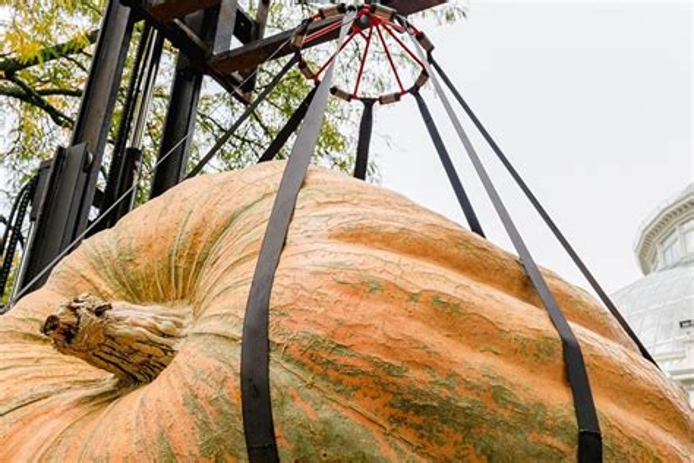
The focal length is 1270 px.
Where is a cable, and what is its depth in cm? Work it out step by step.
Position in the image: (109, 211)
Edge pixels: (0, 314), (290, 38)
Size in pixels = sqrt((290 - 0)^2 + (314 - 38)^2) = 400 px
Physical size: about 140.7 cm
Depth = focal length * physical size / size in pixels = 1270 * 140.7 / 400 = 446.7 cm
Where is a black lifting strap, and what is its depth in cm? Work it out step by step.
Position in the image: (543, 213)
Edge pixels: (429, 54), (652, 362)
Size in pixels = sqrt((652 - 429)^2 + (362 - 54)^2) = 380 px
Physical size: about 127.0 cm
Depth = focal length * physical size / size in pixels = 1270 * 127.0 / 380 = 424.4 cm
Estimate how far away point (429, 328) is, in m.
3.281
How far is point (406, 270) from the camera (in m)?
3.390
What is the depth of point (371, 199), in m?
3.763
